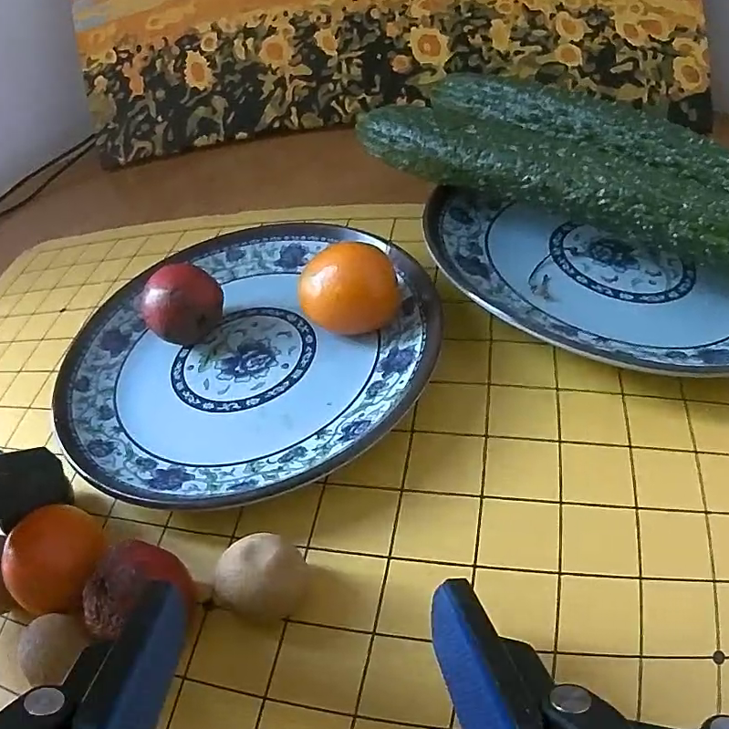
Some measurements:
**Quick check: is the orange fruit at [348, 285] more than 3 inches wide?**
no

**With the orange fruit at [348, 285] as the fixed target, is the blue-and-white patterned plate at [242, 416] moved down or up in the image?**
up

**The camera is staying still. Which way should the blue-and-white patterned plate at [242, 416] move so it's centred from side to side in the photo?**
right

